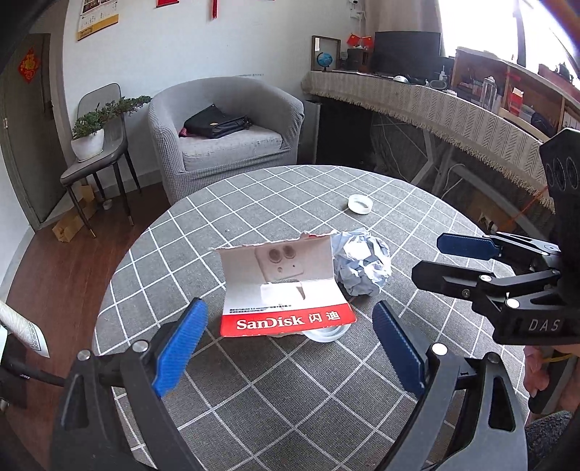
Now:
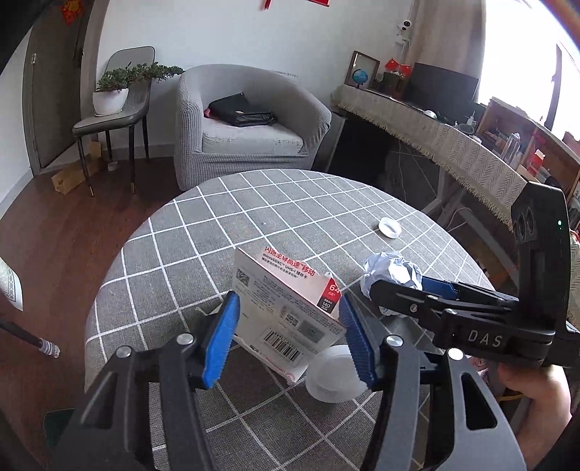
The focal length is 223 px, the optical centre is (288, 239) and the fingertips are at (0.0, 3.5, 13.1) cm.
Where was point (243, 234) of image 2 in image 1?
[209, 245]
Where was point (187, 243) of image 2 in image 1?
[161, 264]
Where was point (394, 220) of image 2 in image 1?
[365, 195]
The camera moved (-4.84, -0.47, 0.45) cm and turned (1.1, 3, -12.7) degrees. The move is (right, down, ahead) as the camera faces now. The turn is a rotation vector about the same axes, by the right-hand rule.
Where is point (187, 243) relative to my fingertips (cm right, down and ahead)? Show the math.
Same point in image 1: (161, 264)
Lens distortion: too large to triangulate
Estimated depth ~ 18.0 cm
Right of the camera ~ -8.8 cm
Down from the camera ~ 0.3 cm
Offset = (right, down, depth) - fingertips = (-8.8, 0.3, 18.0) - (0.0, 3.5, 13.1) = (-8.8, -3.2, 4.9) cm
If I closed now, would that point be between the fingertips? no
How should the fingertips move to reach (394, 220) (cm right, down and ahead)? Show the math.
Same point in image 1: (365, 195)
Lens distortion: too large to triangulate
Estimated depth ~ 27.0 cm
Right of the camera ~ 14.0 cm
Down from the camera ~ -2.5 cm
Offset = (right, down, depth) - fingertips = (14.0, -2.5, 27.0) - (0.0, 3.5, 13.1) = (14.0, -6.0, 13.9) cm
If I closed now, would that point be between the fingertips? no
